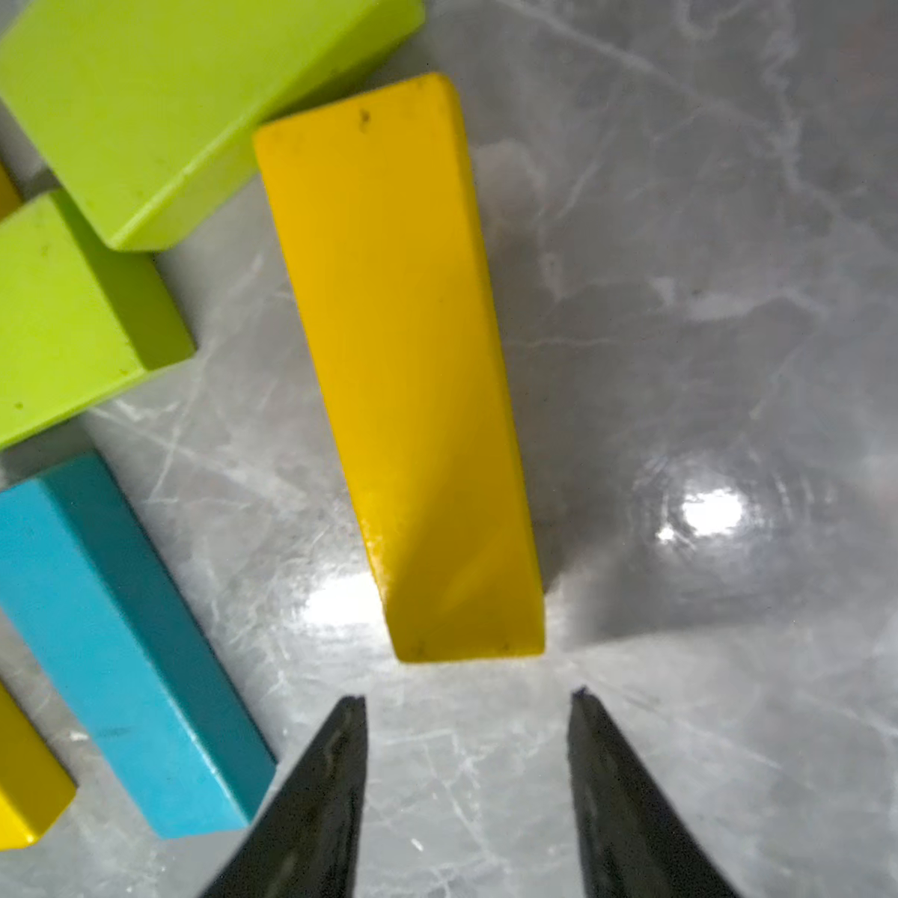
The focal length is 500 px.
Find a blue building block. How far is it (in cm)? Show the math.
Pixel: (53, 540)
Endpoints: (20, 484), (221, 831)
Size in the image = √((221 − 20)² + (831 − 484)²) = 401 px
Physical size ≈ 8.9 cm
Distance = focal length × physical size / size in the image = 500 × 8.9 / 401 = 11.1 cm
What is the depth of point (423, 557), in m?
0.088
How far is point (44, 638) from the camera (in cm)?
11.2
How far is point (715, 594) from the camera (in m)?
0.100
